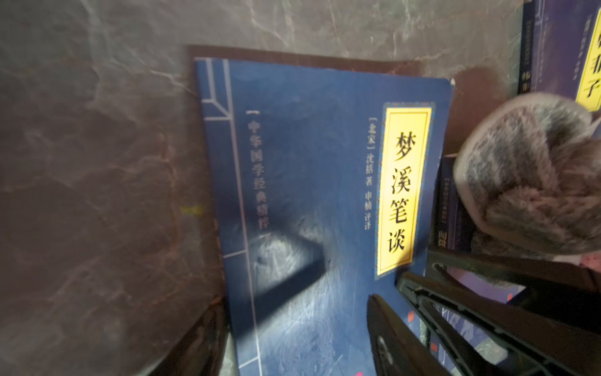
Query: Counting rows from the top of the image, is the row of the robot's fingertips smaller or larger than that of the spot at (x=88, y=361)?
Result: Smaller.
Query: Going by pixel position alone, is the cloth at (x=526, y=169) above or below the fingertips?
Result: Above.
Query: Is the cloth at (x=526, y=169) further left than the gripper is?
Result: No.
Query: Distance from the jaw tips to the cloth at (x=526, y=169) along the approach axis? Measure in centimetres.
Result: 7.1 cm.
